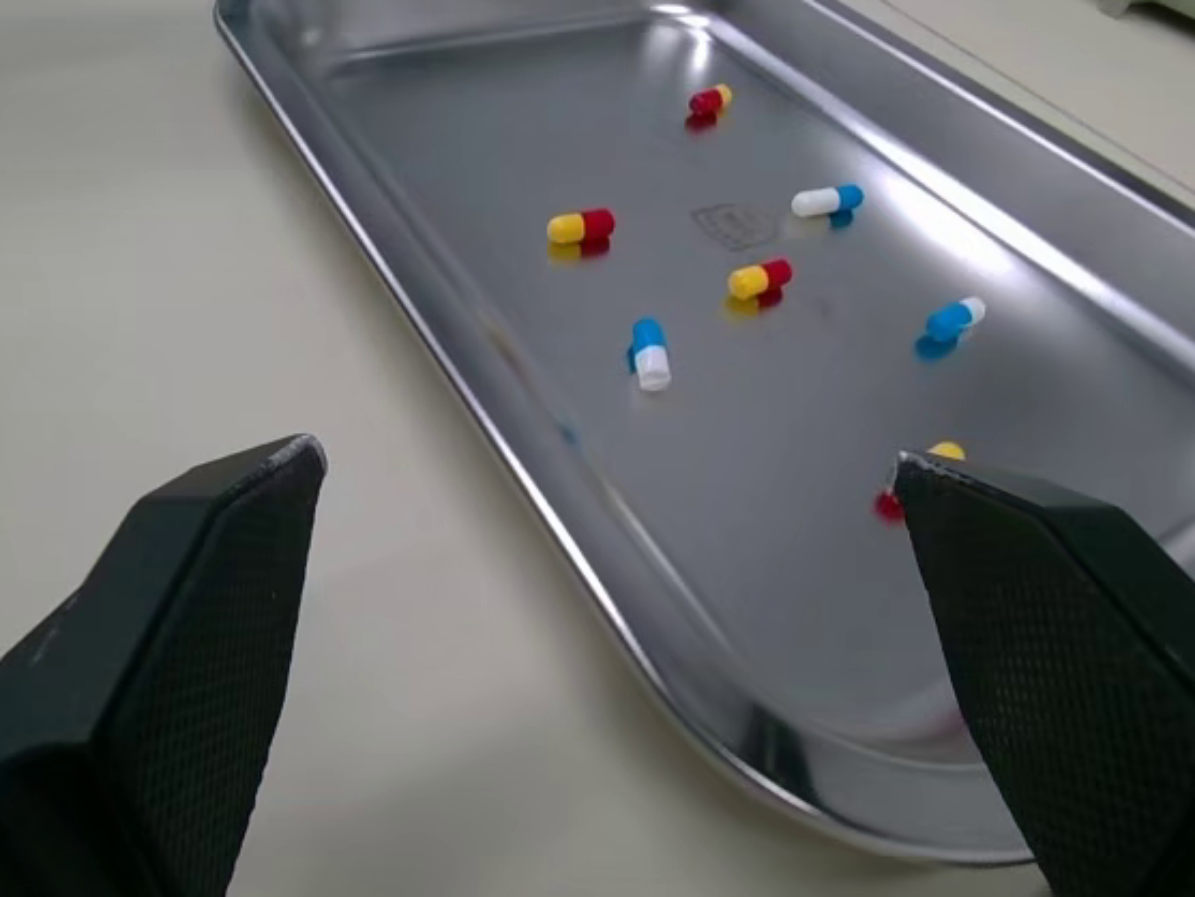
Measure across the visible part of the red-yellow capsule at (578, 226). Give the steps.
Actual size ~ 1.9 cm
Edge pixels: (547, 232), (615, 221)
Size in pixels = sqrt((615 - 547)**2 + (232 - 221)**2) = 69 px
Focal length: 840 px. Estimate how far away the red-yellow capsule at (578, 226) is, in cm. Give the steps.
Distance from the camera = focal length * actual size / size in pixels = 840 * 1.9 / 69 = 23.1 cm
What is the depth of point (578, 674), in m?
0.151
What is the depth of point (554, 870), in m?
0.127
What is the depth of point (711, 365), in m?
0.203
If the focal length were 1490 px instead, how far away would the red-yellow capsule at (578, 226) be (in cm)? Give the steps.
Distance from the camera = focal length * actual size / size in pixels = 1490 * 1.9 / 69 = 41.0 cm
